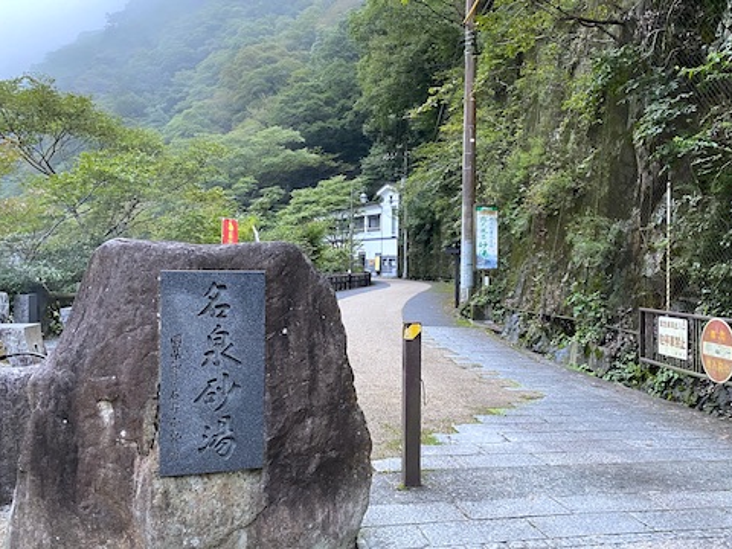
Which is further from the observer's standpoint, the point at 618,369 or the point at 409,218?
the point at 409,218

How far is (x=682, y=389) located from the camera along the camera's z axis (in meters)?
7.63

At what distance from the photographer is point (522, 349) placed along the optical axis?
498 inches

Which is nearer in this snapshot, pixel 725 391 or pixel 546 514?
pixel 546 514

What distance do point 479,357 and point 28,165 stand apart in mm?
24380

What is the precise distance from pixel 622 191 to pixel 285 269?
8579 mm

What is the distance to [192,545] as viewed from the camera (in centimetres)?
319

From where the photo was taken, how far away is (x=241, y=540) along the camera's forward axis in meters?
3.27

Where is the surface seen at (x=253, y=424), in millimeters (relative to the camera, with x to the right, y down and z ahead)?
(-613, 824, 3347)

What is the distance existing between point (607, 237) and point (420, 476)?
23.3 feet

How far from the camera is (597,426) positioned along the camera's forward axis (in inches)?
253

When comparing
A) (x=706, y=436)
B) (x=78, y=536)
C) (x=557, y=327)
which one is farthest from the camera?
(x=557, y=327)

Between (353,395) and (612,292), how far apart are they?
25.4 ft

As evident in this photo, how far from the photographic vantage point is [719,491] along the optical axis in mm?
4391

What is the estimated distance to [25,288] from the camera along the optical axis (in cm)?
1311

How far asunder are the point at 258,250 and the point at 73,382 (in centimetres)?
119

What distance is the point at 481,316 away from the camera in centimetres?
1677

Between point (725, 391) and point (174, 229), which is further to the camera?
point (174, 229)

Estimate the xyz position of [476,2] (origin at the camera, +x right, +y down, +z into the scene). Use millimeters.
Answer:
(2829, -6952, 15396)

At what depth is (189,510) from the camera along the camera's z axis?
3212mm

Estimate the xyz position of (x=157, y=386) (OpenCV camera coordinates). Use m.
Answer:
(-1.09, 0.59, 3.23)

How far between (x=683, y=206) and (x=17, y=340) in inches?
371

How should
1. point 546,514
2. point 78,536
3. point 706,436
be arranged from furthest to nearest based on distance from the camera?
point 706,436
point 546,514
point 78,536
